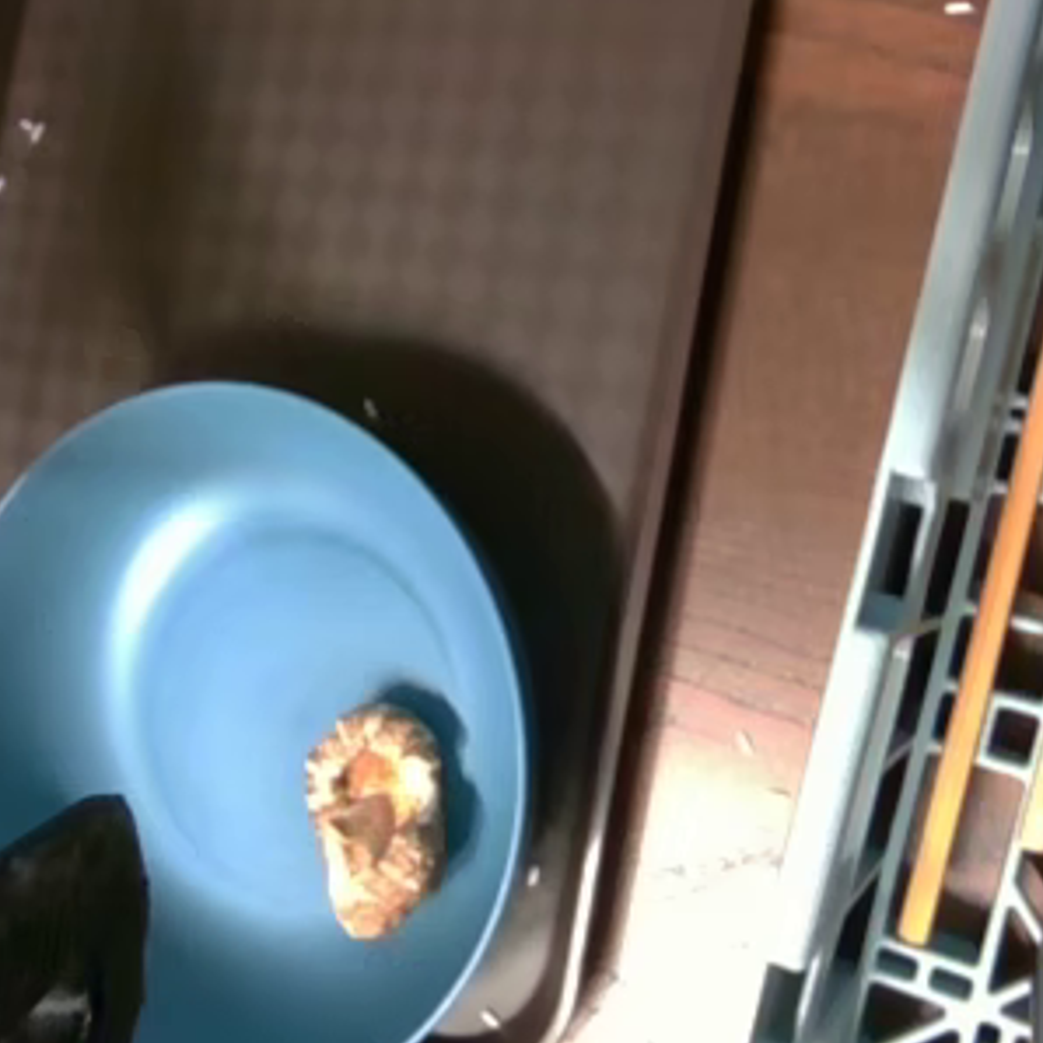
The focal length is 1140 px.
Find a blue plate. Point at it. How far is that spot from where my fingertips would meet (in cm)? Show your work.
Where the fingertips would meet: at (630, 891), depth ≈ 9.5 cm
Blue plate: at (218, 586), depth ≈ 36.7 cm
Forward = object depth − fingertip depth = 36.7 − 9.5 = 27.2 cm
Right of the fingertips ≈ -13.4 cm
Down from the fingertips ≈ 0.2 cm
Total distance = √(forward² + right² + down²) = √(27.2² + (-13.4)² + 0.2²) = 30.3 cm
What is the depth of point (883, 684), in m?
0.209
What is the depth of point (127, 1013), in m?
0.095
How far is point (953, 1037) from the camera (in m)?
0.280
